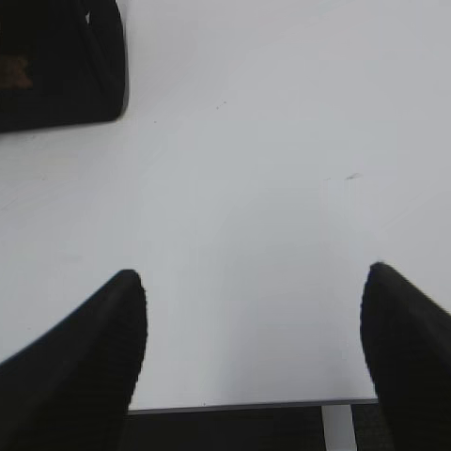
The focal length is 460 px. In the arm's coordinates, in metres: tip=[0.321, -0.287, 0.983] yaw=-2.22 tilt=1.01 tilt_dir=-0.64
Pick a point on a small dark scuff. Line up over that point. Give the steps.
Small dark scuff: at (352, 176)
Going straight down, the gripper lands at: (259, 438)
Error right in the picture ≈ 0.085 m
Error up in the picture ≈ 0.197 m
Picture right, in the arm's axes = (cos(yaw), sin(yaw)) = (cos(-2.22), sin(-2.22)) = (-0.605, -0.797)
Picture up, in the arm's axes = (-sin(yaw), cos(yaw)) = (0.797, -0.605)
Move = error right × picture right + error up × picture up = 0.085 × (-0.605, -0.797) + 0.197 × (0.797, -0.605) = (0.106, -0.187) m
Goal = tip + move = (0.321, -0.287) + (0.106, -0.187) = (0.427, -0.474) m
Distance to move = √(0.106² + (-0.187)²) = 0.215 m
Lined up before moving (within 0.02 m)? 0.215 ≥ 0.02, so no
